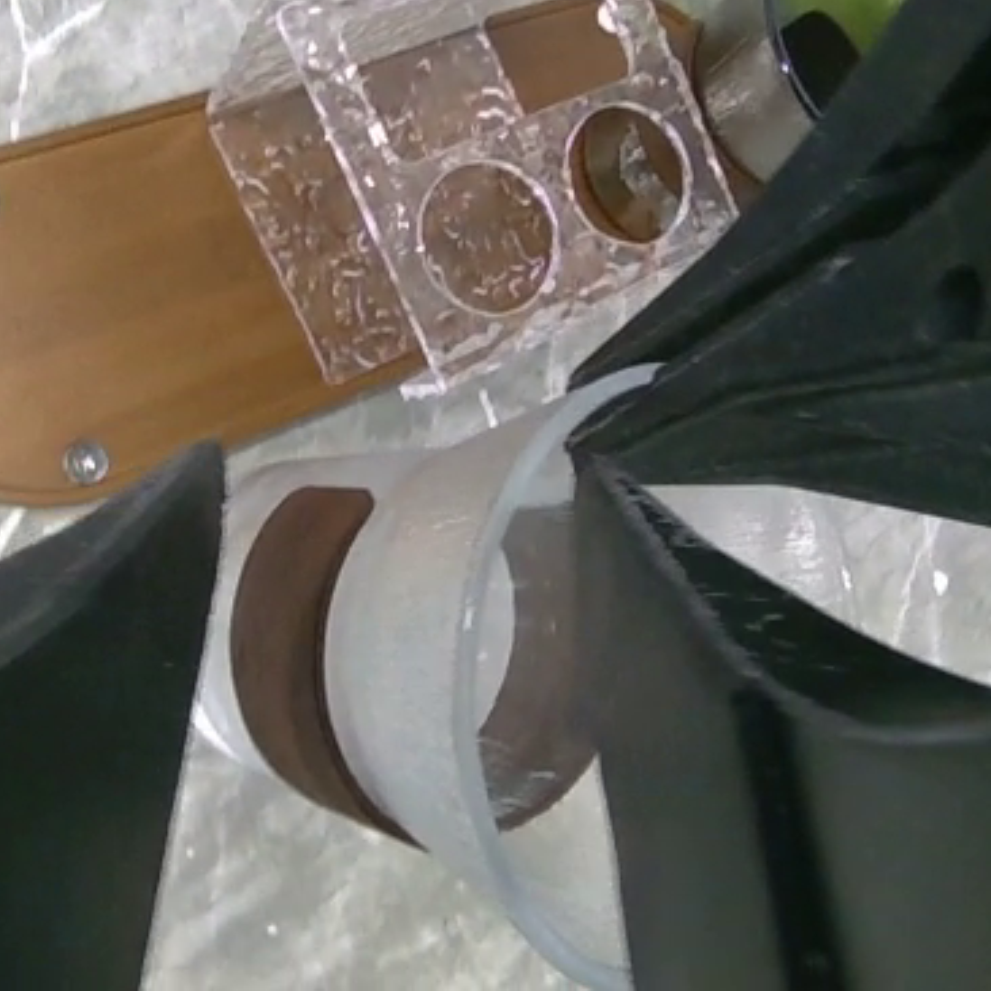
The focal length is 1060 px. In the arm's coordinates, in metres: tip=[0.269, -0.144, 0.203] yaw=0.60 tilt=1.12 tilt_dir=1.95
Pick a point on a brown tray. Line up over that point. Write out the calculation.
Brown tray: pixel (109, 315)
Going straight down, the gripper lands at: (337, 484)
Error right in the picture ~ -0.025 m
Error up in the picture ~ 0.054 m
Picture right, in the arm's axes = (cos(yaw), sin(yaw)) = (cos(0.60), sin(0.60)) = (0.825, 0.565)
Picture up, in the arm's axes = (-sin(yaw), cos(yaw)) = (-0.565, 0.825)
Move = error right * picture right + error up * picture up = -0.025 * (0.825, 0.565) + 0.054 * (-0.565, 0.825) = (-0.051, 0.030) m
Target = tip + move = (0.269, -0.144) + (-0.051, 0.030) = (0.218, -0.114) m
Length of the move = sqrt((-0.051)**2 + 0.030**2) = 0.059 m
Lined up already (within 0.02 m)? 0.059 >= 0.02, so no
